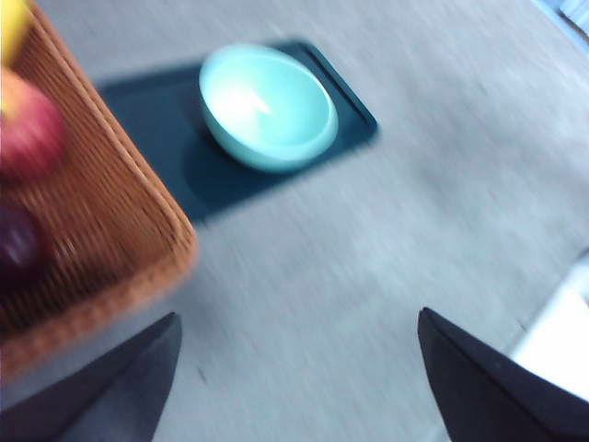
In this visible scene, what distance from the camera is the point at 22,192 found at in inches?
11.95

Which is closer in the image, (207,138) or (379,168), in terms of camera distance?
(207,138)

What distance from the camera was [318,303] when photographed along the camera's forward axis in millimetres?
359

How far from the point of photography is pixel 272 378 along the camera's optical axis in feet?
1.04

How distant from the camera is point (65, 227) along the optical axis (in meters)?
0.30

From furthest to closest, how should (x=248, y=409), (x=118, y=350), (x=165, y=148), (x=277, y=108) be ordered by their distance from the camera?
(x=277, y=108)
(x=165, y=148)
(x=248, y=409)
(x=118, y=350)

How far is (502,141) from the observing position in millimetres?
570

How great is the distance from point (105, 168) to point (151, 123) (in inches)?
3.72

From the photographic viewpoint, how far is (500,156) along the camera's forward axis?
1.810 ft

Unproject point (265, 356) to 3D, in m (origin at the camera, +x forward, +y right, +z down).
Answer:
(0.321, -0.028, 0.104)

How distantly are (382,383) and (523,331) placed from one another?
0.18m

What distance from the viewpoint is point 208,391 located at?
296 millimetres

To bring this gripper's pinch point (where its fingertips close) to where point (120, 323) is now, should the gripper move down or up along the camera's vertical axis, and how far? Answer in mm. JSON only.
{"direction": "down", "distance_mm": 42}

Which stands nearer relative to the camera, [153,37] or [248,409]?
[248,409]

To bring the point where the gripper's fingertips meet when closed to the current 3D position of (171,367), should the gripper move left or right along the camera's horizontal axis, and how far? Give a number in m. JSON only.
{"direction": "left", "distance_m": 0.036}

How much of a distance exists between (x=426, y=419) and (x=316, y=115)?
0.941 ft

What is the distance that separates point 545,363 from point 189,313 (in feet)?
1.14

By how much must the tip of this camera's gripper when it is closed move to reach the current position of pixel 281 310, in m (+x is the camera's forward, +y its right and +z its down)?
(0.220, -0.018, 0.044)

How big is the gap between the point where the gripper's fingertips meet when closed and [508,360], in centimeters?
5.5

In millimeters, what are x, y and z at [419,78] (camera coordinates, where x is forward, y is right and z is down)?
(569, 159, -194)

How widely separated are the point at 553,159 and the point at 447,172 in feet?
0.68

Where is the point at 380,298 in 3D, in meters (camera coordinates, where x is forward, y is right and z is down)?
(0.382, 0.072, 0.071)

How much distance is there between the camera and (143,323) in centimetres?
30.1

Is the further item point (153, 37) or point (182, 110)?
point (153, 37)

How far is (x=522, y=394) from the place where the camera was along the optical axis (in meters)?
0.08

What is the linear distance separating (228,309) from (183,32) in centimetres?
30.8

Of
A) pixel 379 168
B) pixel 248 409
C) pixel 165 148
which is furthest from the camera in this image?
pixel 379 168
